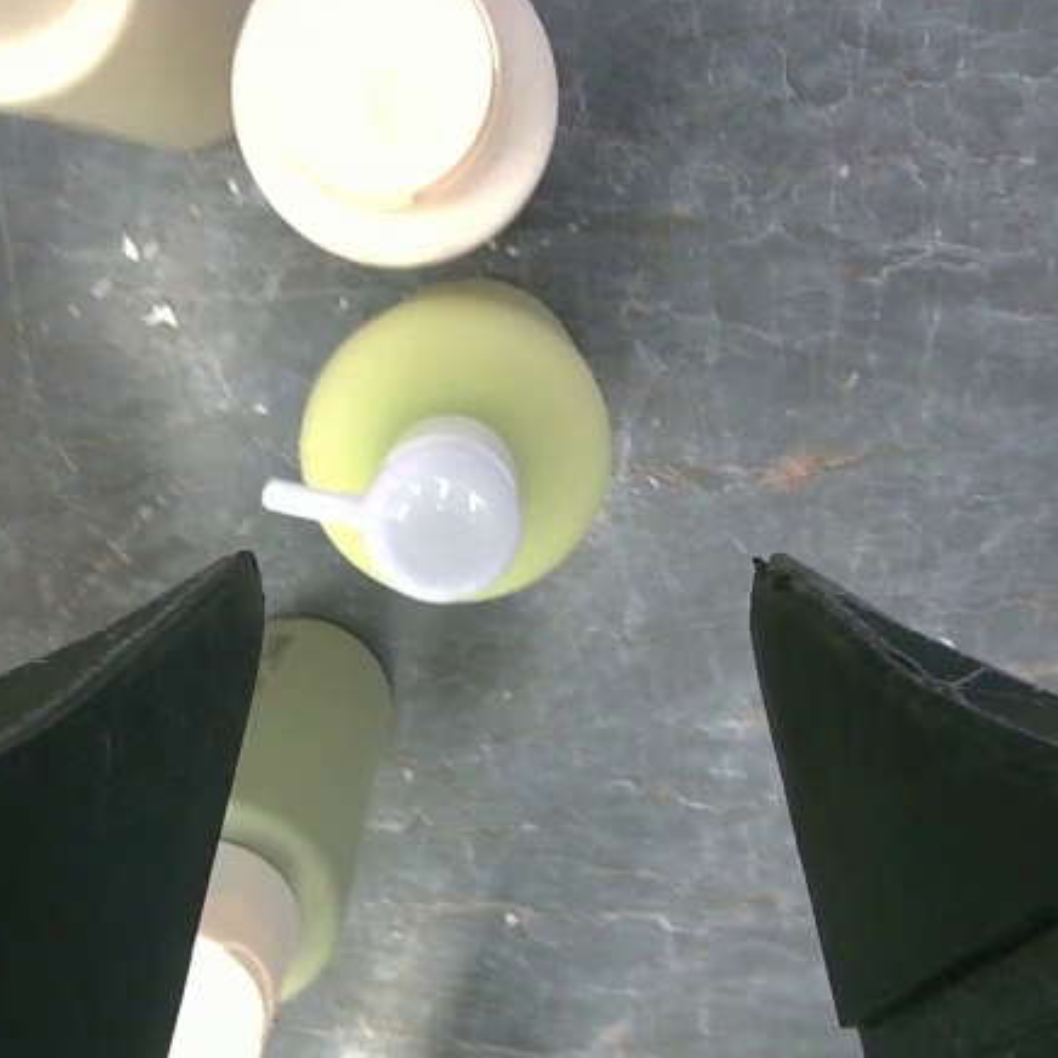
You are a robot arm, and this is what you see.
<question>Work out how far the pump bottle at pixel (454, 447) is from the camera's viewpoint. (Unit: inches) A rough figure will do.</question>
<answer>~7 in</answer>
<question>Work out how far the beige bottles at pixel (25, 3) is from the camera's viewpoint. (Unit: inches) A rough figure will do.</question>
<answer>~7 in</answer>
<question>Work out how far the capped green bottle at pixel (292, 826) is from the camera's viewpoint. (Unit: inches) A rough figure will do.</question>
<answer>~10 in</answer>
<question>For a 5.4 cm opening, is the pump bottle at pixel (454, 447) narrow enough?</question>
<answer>no</answer>
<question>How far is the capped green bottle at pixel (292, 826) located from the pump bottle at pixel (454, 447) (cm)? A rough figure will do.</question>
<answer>~13 cm</answer>
